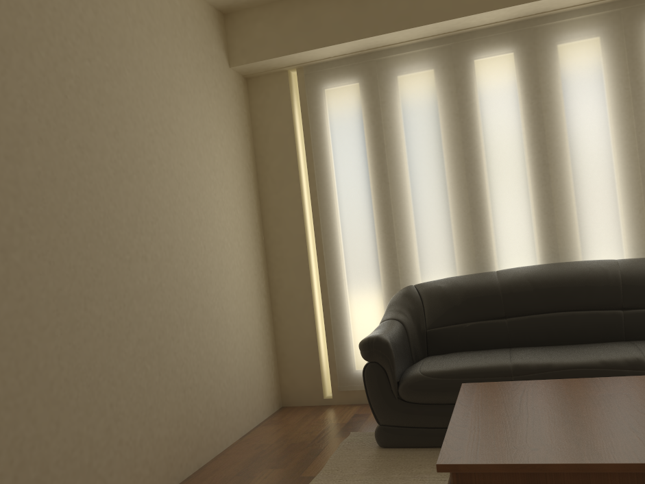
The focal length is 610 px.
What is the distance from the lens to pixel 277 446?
3.73 meters

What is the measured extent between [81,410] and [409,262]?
2.53 meters

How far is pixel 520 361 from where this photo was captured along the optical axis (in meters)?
3.26

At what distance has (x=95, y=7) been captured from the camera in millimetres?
3041

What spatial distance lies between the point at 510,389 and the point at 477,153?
213 centimetres

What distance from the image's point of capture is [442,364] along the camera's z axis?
3443 mm

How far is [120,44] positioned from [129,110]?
1.14ft

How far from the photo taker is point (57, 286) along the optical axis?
256cm

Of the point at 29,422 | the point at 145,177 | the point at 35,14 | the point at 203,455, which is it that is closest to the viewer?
the point at 29,422

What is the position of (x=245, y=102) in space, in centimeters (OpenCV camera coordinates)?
(-60, -109, 474)

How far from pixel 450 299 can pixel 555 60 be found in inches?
69.8

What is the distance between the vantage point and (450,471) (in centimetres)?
178

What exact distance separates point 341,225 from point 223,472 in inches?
78.0

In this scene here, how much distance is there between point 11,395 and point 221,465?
1.52m

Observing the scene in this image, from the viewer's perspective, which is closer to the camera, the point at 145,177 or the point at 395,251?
the point at 145,177

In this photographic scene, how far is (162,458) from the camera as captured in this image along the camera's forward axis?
10.3 feet

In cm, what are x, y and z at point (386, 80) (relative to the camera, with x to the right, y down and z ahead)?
(47, -118, 446)

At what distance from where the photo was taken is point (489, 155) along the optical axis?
4.25 m

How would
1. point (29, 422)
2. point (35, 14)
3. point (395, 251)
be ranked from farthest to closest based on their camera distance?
point (395, 251) > point (35, 14) > point (29, 422)

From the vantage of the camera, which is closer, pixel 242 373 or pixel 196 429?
pixel 196 429

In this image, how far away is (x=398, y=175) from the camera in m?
4.44

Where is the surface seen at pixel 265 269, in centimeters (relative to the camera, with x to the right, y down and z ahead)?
(-44, 22, 474)
